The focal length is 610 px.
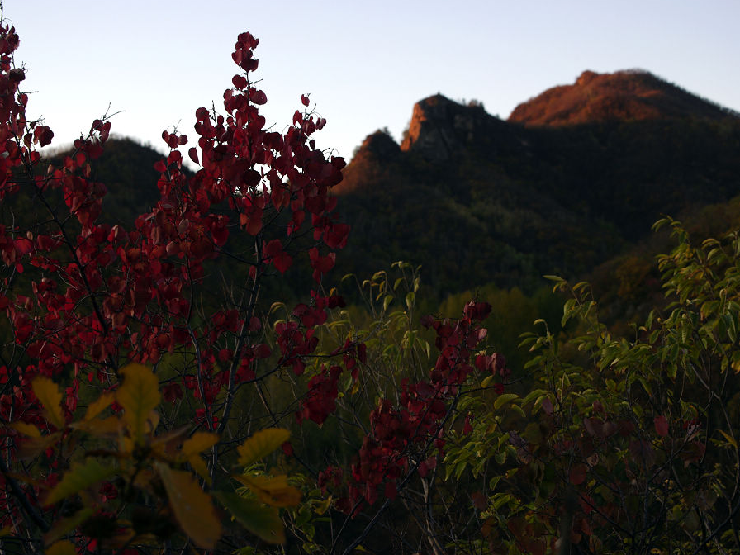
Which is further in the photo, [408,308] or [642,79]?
[642,79]

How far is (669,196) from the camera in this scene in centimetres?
4375

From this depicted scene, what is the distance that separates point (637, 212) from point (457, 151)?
14.2 meters

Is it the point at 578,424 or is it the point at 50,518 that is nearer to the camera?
the point at 50,518

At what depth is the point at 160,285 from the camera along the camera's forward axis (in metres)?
1.82

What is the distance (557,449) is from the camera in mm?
2167

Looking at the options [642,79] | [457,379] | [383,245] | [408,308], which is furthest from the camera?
[642,79]

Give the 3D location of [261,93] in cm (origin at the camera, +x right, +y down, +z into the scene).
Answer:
(-34, -57, 191)

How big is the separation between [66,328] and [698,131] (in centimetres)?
5567

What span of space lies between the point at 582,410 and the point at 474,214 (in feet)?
122

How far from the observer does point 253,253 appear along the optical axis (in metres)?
2.02

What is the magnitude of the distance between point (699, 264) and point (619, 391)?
855 millimetres

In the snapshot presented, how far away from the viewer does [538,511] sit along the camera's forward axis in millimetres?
2370

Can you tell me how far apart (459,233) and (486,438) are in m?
33.2

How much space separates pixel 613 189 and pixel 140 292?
49.1m

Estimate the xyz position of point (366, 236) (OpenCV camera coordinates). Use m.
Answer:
(-0.20, -2.18, 32.63)

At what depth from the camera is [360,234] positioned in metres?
32.6

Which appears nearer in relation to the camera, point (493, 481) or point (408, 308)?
point (493, 481)

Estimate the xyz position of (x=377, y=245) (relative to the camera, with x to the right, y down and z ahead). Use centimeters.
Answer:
(40, -163, 3149)

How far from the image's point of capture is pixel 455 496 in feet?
9.16

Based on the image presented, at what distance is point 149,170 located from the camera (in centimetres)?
3217

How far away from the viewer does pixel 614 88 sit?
6447cm

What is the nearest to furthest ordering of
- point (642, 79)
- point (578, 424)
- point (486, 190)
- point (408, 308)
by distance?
point (578, 424)
point (408, 308)
point (486, 190)
point (642, 79)
